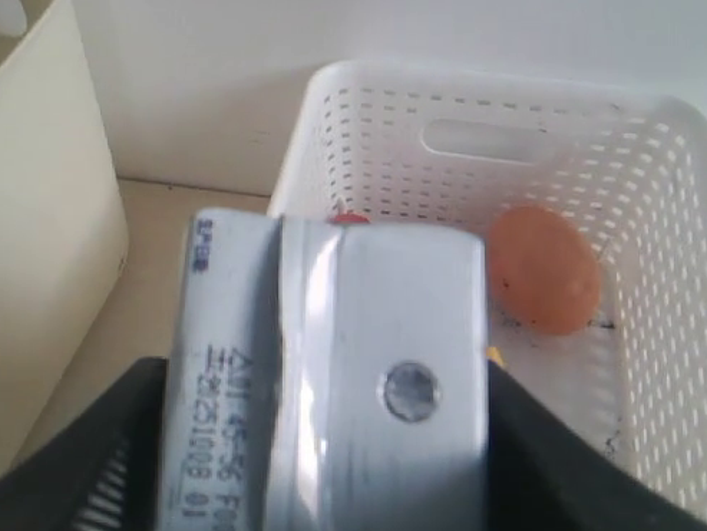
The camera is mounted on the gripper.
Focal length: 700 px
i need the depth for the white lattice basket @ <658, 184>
10.9 in.
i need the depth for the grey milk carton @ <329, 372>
3.6 in.
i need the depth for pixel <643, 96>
10.3 in.
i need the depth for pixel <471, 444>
3.6 in.
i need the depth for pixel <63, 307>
10.4 in.
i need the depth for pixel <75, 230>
10.1 in.
